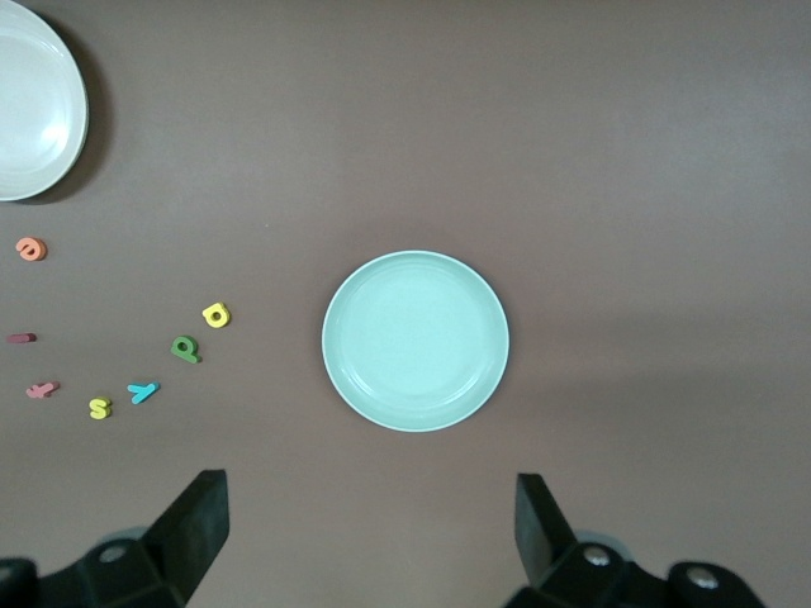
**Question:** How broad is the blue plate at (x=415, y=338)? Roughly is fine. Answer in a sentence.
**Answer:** I'd put it at 198 mm.

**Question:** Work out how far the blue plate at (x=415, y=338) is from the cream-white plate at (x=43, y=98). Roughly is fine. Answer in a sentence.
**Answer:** The distance is about 471 mm.

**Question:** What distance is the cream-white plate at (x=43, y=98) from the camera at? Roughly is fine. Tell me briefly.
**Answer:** 515 mm from the camera.

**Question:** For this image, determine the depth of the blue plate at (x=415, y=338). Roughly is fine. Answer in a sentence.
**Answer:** That's 543 mm.

